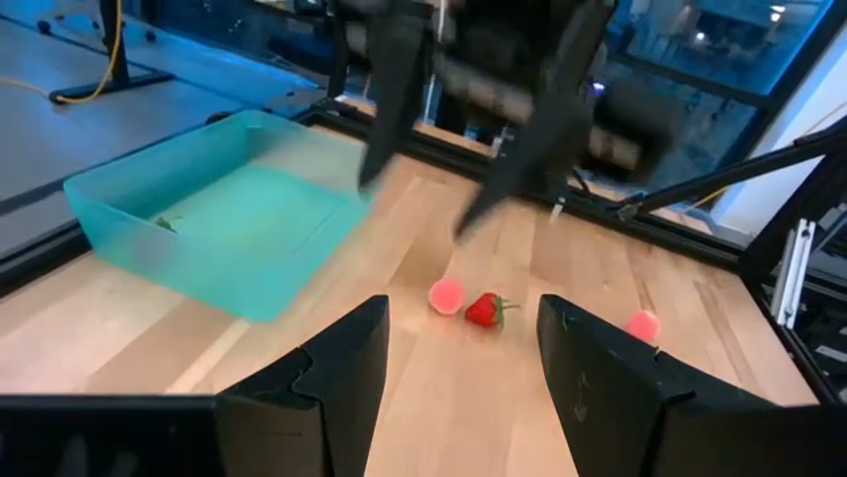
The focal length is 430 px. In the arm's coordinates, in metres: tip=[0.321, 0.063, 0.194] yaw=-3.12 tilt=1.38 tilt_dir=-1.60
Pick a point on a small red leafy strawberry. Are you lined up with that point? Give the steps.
Small red leafy strawberry: at (483, 313)
Going straight down, the gripper lands: below the picture
Error right in the picture ≈ 0.091 m
Error up in the picture ≈ 0.228 m
Picture right, in the arm's axes = (cos(yaw), sin(yaw)) = (cos(-3.12), sin(-3.12)) = (-1.000, -0.022)
Picture up, in the arm's axes = (-sin(yaw), cos(yaw)) = (0.022, -1.000)
Move = error right * picture right + error up * picture up = 0.091 * (-1.000, -0.022) + 0.228 * (0.022, -1.000) = (-0.086, -0.230) m
Goal = tip + move = (0.321, 0.063) + (-0.086, -0.230) = (0.235, -0.167) m
Length of the move = sqrt((-0.086)^2 + (-0.230)^2) = 0.246 m
Lined up (within 0.02 m)? 0.246 >= 0.02, so no
